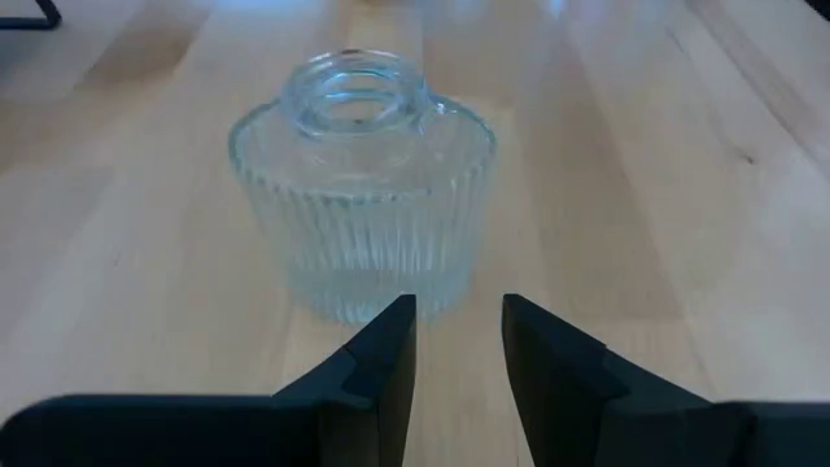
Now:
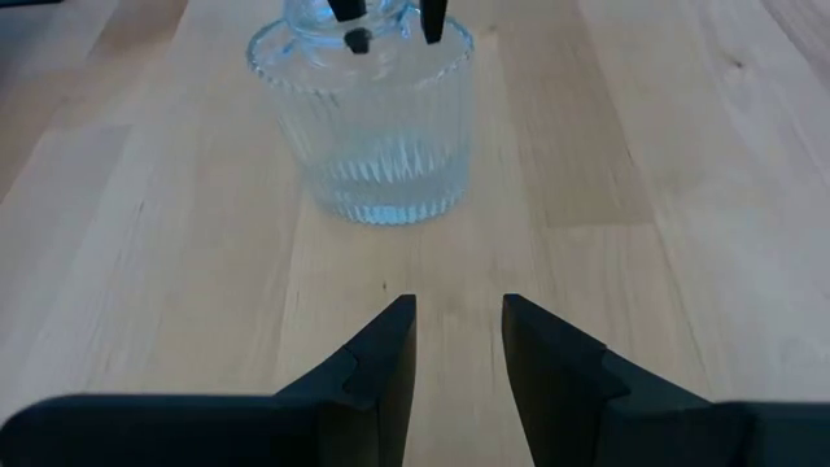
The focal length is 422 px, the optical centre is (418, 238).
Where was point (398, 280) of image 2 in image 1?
hidden
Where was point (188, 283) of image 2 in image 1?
[157, 361]
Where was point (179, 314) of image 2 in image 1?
hidden
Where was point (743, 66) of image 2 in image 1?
[756, 163]
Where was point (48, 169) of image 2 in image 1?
[5, 209]
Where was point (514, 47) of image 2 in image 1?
[528, 122]
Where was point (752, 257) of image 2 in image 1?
[790, 368]
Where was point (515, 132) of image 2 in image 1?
[533, 211]
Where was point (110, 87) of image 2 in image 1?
[94, 124]
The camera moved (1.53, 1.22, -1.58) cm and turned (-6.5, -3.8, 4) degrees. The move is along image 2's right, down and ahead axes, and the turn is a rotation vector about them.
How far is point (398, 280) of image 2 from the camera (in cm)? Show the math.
In image 1: hidden, so can't triangulate
Depth ≈ 15.6 cm
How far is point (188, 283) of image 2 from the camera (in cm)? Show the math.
In image 1: (157, 361)
Lens distortion: small
Corrected for the turn = (157, 361) rotated by (6.5, 3.8, -4) degrees = (208, 323)
Shift in y = 323 - 283 = 40 px
Pixels from centre = 323 - 238 = 85 px
Depth = (focal length · move down - pixels from centre · move ahead) / shift = (422 · 1.22 - 85 · (-1.58)) / 40 = (514.84 - (-134.3)) / 40 = 649.14 / 40 = 16.2 cm
